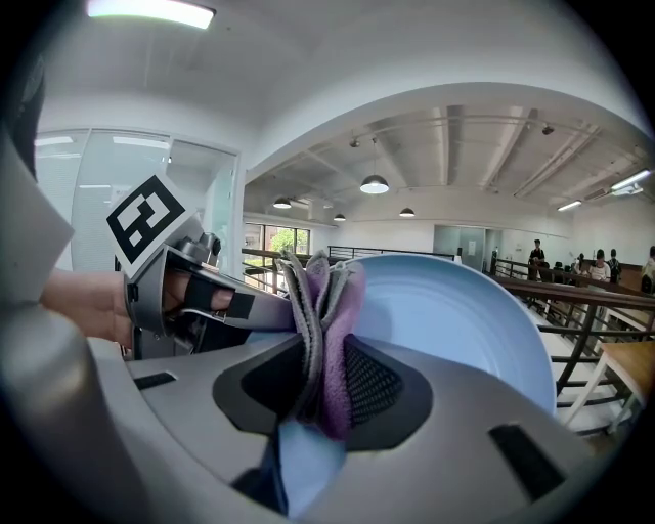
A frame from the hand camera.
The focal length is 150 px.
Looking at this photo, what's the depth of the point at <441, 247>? ~5.54 m.
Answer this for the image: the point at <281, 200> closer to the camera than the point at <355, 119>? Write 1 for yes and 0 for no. 0
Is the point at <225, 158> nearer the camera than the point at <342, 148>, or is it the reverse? The point at <225, 158>.
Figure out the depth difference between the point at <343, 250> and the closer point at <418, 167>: ~3.31 m.
